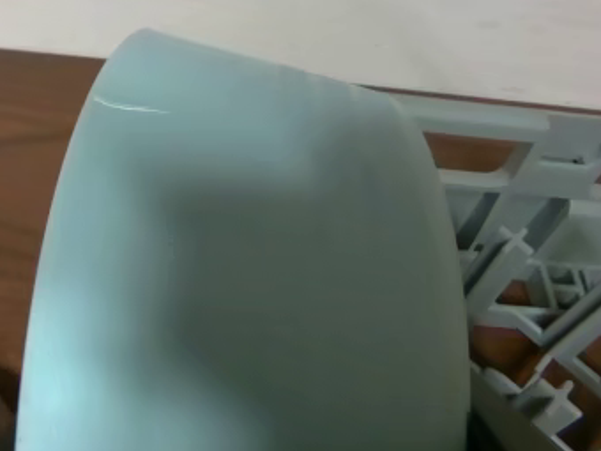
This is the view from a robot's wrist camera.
(1) Is the bowl at pixel (239, 282) less than 10 cm out from the lens?
Options: No | Yes
Solution: Yes
(2) How much is the distance from the bowl at pixel (239, 282) to the spot at pixel (2, 39)?
Options: 58.9 cm | 35.3 cm | 98.4 cm
Solution: 35.3 cm
(3) how far away is the spot at pixel (152, 342) from the camera in this shot
Options: 10.5 cm | 6.2 cm
Solution: 6.2 cm
(4) Please tell me the depth of the spot at pixel (377, 241) as seen from the camera.
Options: 4.1 cm | 7.5 cm
Solution: 7.5 cm
(5) Please report the distance between the lens and the spot at pixel (223, 18).
Options: 33.2 cm | 56.8 cm | 97.2 cm
Solution: 33.2 cm
(6) i need the depth for the spot at pixel (354, 57)
Options: 35.4 cm | 54.4 cm
Solution: 35.4 cm
(7) How far does the spot at pixel (2, 39) lie from the point of view of this shot?
Options: 20.4 cm | 7.2 cm | 12.1 cm | 34.4 cm
Solution: 34.4 cm
(8) From where this photo was taken, how far away is the spot at pixel (36, 68)?
Options: 34.3 cm | 89.9 cm | 145.5 cm | 55.6 cm
Solution: 34.3 cm
